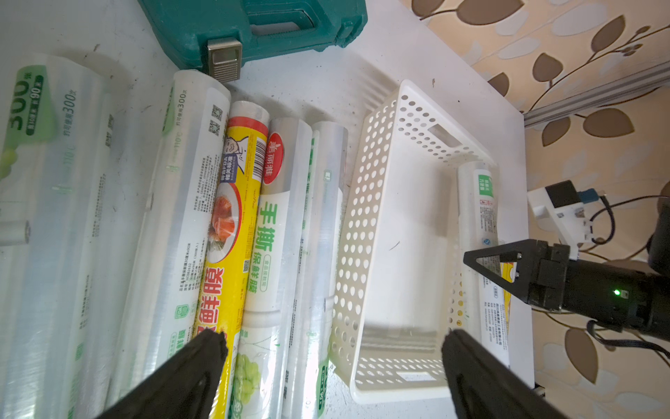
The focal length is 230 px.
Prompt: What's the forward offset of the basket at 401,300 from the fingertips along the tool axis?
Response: 202 millimetres

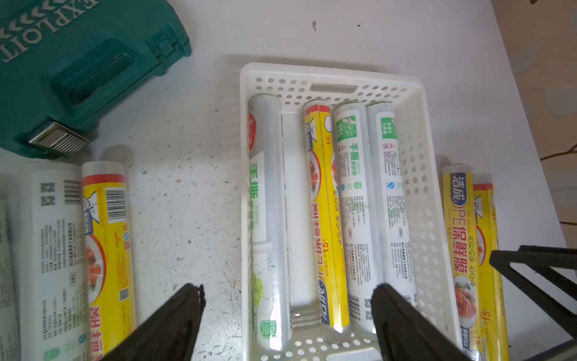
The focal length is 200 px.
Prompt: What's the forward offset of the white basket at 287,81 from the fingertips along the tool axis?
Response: 224 millimetres

